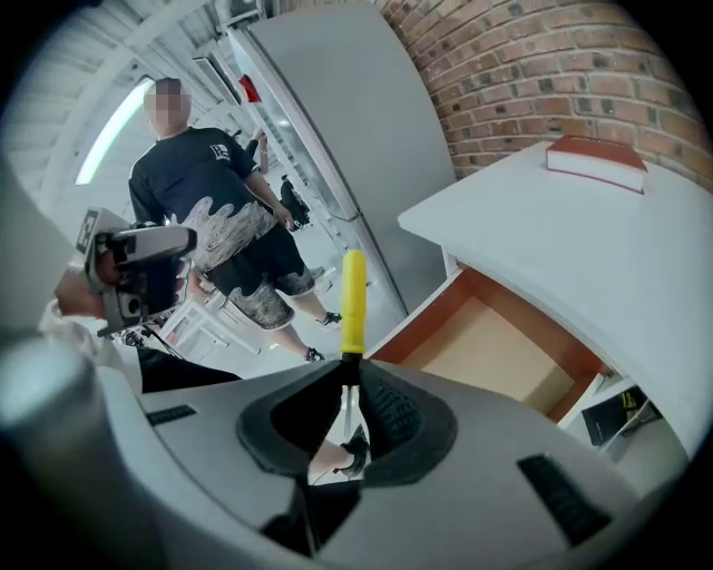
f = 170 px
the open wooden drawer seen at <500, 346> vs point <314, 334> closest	open wooden drawer seen at <500, 346>
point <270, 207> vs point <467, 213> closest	point <467, 213>
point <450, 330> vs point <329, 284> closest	point <450, 330>
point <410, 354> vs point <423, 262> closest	point <410, 354>
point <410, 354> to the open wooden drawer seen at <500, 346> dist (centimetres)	20
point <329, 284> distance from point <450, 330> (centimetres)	140
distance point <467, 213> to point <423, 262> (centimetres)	63
